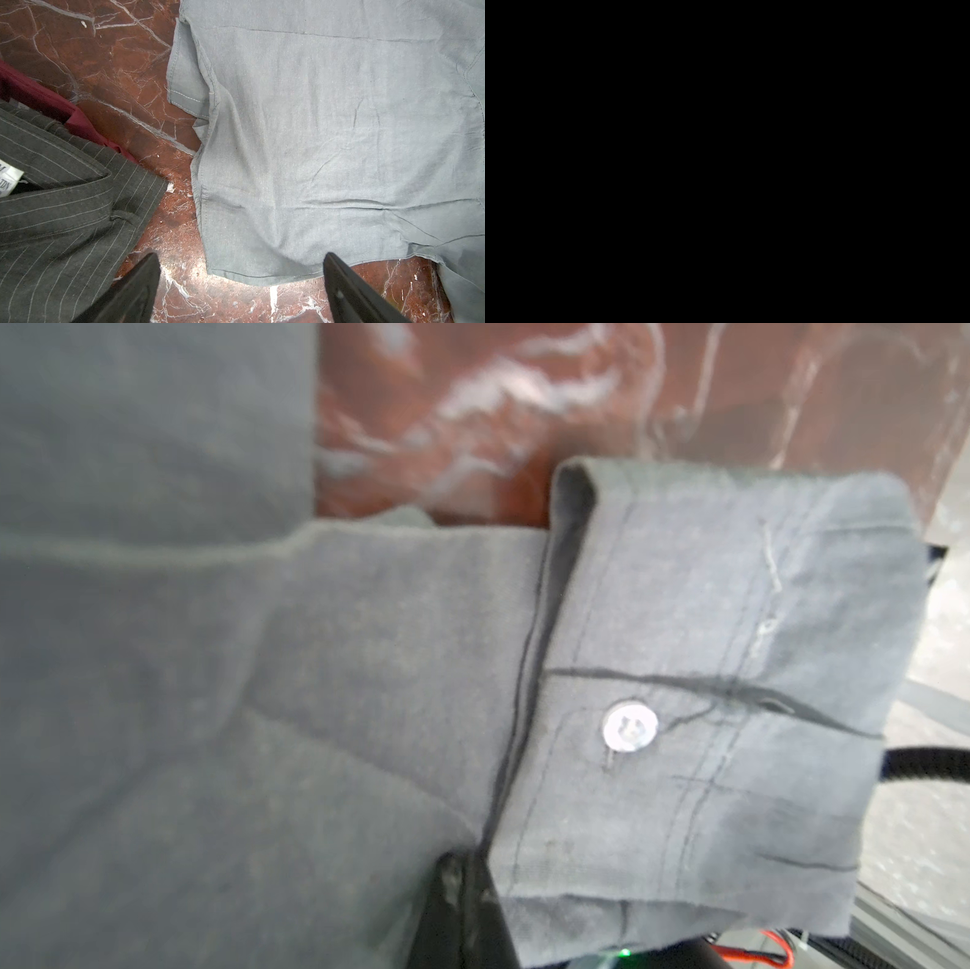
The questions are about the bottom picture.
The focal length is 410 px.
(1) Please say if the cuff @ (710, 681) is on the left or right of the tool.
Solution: right
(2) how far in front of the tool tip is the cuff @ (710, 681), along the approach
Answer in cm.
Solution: 0.8 cm
